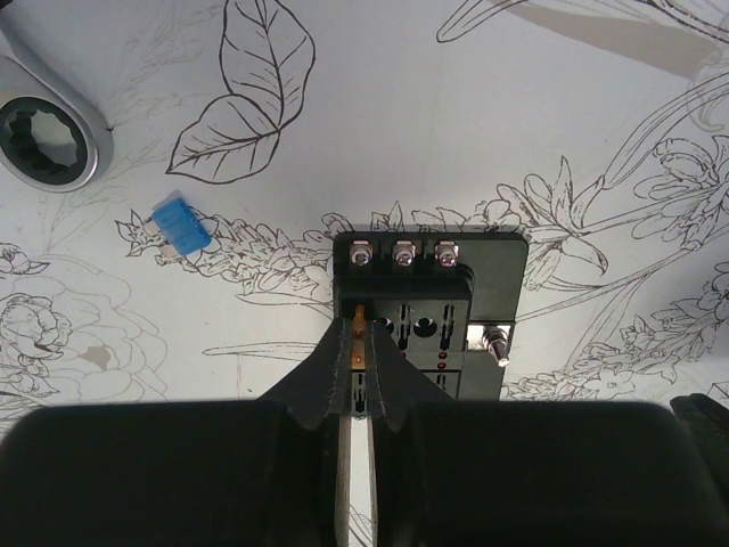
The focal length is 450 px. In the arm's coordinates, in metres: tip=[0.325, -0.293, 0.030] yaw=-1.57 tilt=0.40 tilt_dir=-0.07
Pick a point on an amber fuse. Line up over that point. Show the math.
Amber fuse: at (359, 321)
Spot straight below the gripper: (346, 290)
Gap right in the image ≈ 0.005 m
Gap up in the image ≈ 0.007 m (as if seen from straight overhead; perspective puts the point's pixel below the landing spot)
Image right, in the arm's axes = (cos(yaw), sin(yaw)) = (cos(-1.57), sin(-1.57)) = (0.001, -1.000)
Image up, in the arm's axes = (-sin(yaw), cos(yaw)) = (1.000, 0.001)
Move = gap right × image right + gap up × image up = 0.005 × (0.001, -1.000) + 0.007 × (1.000, 0.001) = (0.007, -0.005) m
Goal = tip + move = (0.325, -0.293) + (0.007, -0.005) = (0.332, -0.298) m
Length of the move = √(0.007² + (-0.005)²) = 0.009 m
Lined up before moving (within 0.02 m)? 0.009 < 0.02, so yes
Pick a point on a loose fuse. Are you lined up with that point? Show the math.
Loose fuse: at (180, 225)
Spot straight below the gripper: (346, 290)
Gap right in the image ≈ -0.058 m
Gap up in the image ≈ 0.029 m
Image right, in the arm's axes = (cos(yaw), sin(yaw)) = (cos(-1.57), sin(-1.57)) = (0.001, -1.000)
Image up, in the arm's axes = (-sin(yaw), cos(yaw)) = (1.000, 0.001)
Move = gap right × image right + gap up × image up = -0.058 × (0.001, -1.000) + 0.029 × (1.000, 0.001) = (0.029, 0.058) m
Goal = tip + move = (0.325, -0.293) + (0.029, 0.058) = (0.354, -0.235) m
Length of the move = √(0.029² + 0.058²) = 0.065 m
Lined up (within 0.02 m)? 0.065 ≥ 0.02, so no
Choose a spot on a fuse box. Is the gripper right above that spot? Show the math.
Fuse box: at (497, 267)
Spot straight below the gripper: (346, 290)
Gap right in the image ≈ 0.056 m
Gap up in the image ≈ 0.013 m
Image right, in the arm's axes = (cos(yaw), sin(yaw)) = (cos(-1.57), sin(-1.57)) = (0.001, -1.000)
Image up, in the arm's axes = (-sin(yaw), cos(yaw)) = (1.000, 0.001)
Move = gap right × image right + gap up × image up = 0.056 × (0.001, -1.000) + 0.013 × (1.000, 0.001) = (0.013, -0.056) m
Goal = tip + move = (0.325, -0.293) + (0.013, -0.056) = (0.338, -0.349) m
Length of the move = √(0.013² + (-0.056)²) = 0.057 m
Lined up (within 0.02 m)? 0.057 ≥ 0.02, so no
